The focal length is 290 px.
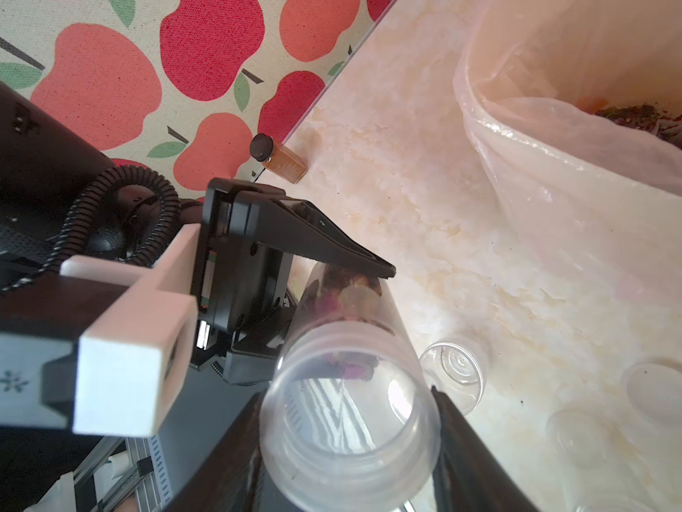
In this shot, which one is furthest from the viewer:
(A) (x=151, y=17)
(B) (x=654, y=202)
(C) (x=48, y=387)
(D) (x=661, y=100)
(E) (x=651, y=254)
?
(A) (x=151, y=17)

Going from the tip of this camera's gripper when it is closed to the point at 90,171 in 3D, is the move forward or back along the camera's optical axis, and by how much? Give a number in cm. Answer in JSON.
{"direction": "forward", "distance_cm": 3.3}

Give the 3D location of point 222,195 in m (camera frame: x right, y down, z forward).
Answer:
(-0.062, -0.030, 0.150)

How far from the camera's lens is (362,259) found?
0.158 metres

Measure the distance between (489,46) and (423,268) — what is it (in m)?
0.296

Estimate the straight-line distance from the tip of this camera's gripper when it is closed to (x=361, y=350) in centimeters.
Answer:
1.9

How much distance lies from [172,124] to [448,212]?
50.0 cm

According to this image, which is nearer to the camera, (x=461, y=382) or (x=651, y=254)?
(x=651, y=254)

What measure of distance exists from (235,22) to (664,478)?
75.9 cm

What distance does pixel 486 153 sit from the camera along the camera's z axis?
179 mm

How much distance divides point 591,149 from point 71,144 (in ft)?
0.758

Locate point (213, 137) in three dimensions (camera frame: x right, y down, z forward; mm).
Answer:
(-257, -223, 577)

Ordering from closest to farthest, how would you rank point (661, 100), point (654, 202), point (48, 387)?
1. point (48, 387)
2. point (654, 202)
3. point (661, 100)

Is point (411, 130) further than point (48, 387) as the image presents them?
Yes

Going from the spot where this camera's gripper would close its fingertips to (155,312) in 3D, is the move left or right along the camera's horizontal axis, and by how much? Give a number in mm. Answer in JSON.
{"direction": "left", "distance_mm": 62}

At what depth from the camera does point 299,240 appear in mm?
150

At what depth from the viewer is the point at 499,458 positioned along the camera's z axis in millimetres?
346

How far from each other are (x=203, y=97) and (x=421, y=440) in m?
0.594

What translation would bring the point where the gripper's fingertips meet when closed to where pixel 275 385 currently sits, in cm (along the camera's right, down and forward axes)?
(-2.5, -0.7, 0.3)

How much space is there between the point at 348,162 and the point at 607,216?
1.365ft

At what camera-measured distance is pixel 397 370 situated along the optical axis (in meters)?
0.097

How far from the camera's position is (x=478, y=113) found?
6.13 inches

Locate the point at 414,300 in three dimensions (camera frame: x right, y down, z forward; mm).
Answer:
(110, 61, 423)

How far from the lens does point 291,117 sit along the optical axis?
643 mm

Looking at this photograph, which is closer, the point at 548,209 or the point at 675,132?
the point at 548,209

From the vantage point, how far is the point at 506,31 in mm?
157

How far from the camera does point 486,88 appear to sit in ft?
0.516
